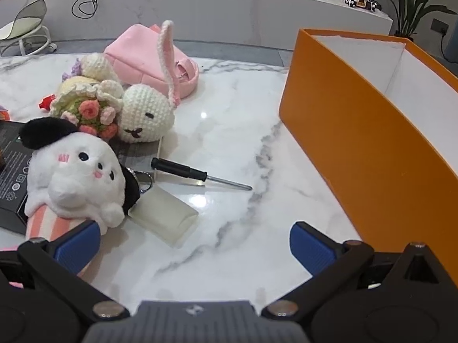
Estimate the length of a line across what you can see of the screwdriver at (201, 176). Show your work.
Actual span ≈ 9.6 cm
Edges: (151, 162), (250, 190)
Span in pixels = √((250 - 151)² + (190 - 162)²) = 103 px
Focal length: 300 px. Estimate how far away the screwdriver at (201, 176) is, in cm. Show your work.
Distance = focal length × actual span / span in pixels = 300 × 9.6 / 103 = 28.0 cm
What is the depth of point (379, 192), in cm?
21.0
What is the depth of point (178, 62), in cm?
36.0
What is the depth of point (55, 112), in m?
0.224
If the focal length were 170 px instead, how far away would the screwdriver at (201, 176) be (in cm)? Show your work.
Distance = focal length × actual span / span in pixels = 170 × 9.6 / 103 = 15.8 cm
